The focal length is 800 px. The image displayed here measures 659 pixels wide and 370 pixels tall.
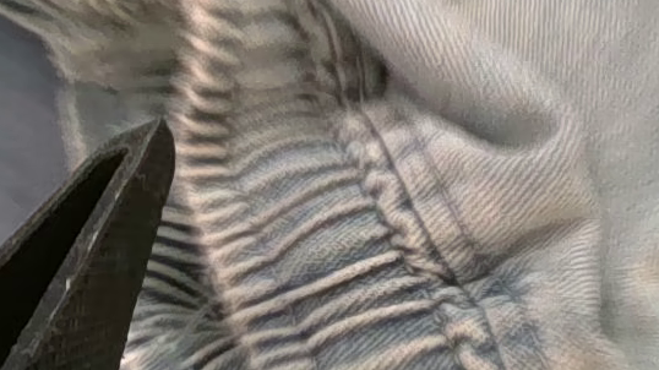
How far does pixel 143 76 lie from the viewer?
0.722 feet

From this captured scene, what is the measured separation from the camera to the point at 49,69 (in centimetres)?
24.2

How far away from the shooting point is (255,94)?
17.7 centimetres

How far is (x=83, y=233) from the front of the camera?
9.9cm

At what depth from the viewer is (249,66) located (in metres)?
0.174

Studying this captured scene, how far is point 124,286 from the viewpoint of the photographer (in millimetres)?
108

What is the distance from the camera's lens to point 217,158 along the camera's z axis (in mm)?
173

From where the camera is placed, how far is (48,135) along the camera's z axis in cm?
24.0

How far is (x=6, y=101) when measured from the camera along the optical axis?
0.242 metres
